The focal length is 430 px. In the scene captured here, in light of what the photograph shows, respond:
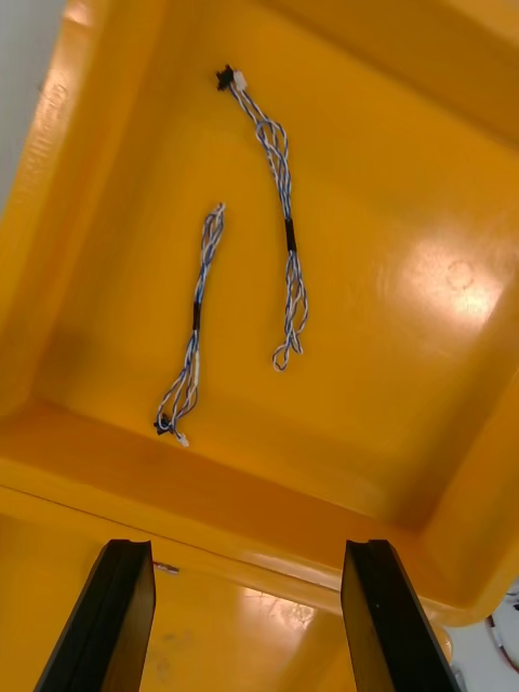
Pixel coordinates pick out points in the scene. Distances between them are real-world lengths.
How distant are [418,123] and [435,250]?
7.7cm

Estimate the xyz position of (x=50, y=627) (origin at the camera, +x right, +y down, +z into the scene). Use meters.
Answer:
(-0.151, 0.213, 0.318)

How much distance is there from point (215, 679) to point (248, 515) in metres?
0.19

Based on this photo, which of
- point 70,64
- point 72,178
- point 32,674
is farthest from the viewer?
point 32,674

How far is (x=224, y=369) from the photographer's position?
0.921ft

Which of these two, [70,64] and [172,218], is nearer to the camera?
[70,64]

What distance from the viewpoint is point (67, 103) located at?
18.1 centimetres

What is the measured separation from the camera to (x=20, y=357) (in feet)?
0.78

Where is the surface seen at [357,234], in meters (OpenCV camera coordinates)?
(0.067, -0.070, 0.267)

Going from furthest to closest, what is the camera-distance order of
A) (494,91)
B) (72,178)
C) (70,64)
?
1. (494,91)
2. (72,178)
3. (70,64)

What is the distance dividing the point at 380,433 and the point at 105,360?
7.67 inches

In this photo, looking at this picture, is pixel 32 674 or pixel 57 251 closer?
pixel 57 251

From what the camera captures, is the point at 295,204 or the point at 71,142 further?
the point at 295,204

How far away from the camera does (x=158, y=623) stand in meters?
0.32

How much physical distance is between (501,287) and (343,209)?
0.400 ft

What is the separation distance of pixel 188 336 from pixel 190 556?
12.9cm

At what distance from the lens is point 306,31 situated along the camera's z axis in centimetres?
23.8

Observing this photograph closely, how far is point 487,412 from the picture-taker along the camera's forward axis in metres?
0.31

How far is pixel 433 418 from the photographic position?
305 mm

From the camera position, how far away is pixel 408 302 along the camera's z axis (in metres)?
0.28

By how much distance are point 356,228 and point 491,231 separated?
9.1 cm

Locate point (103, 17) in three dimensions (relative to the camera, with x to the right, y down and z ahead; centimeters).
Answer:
(-6.1, -13.6, 17.5)

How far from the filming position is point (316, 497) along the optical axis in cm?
31.1
